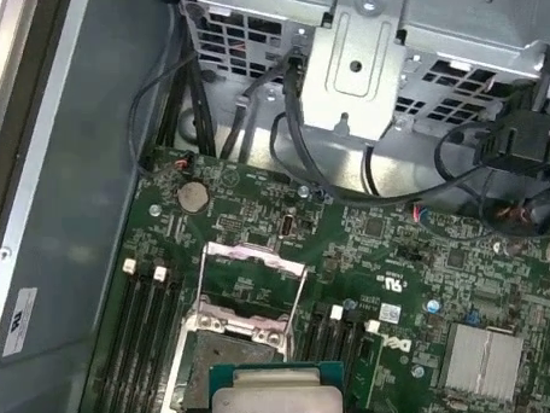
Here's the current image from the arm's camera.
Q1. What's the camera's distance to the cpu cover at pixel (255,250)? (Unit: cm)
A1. The camera is 26.9 cm from the cpu cover at pixel (255,250).

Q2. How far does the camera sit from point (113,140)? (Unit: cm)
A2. Somewhere near 26.8 cm.

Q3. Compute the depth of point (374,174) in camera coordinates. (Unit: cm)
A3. Approximately 34.3 cm.

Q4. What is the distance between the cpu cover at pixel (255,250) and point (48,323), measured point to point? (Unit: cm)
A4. ~11.4 cm

